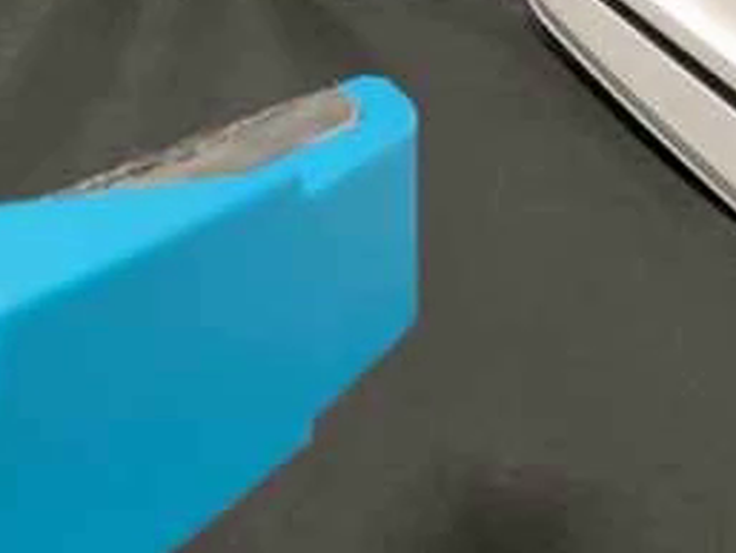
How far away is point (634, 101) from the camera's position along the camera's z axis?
12.93 inches

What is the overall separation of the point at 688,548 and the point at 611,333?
5.8 centimetres

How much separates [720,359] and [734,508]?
0.041 metres

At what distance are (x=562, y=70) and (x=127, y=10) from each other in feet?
0.403

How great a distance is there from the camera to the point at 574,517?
235 mm

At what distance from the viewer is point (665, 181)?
12.48 inches

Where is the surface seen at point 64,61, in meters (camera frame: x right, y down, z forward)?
(-0.080, -0.056, 0.336)

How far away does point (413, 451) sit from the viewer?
0.801 ft

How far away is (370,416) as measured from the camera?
250 mm

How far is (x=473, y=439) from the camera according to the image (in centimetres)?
24.7

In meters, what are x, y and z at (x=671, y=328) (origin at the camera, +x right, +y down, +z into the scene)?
(0.067, 0.012, 0.277)

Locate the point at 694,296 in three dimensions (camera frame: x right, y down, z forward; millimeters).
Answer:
(74, 5, 285)

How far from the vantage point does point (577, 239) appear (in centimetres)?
29.8

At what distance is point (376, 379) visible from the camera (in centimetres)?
25.8

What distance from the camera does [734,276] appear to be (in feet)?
0.954
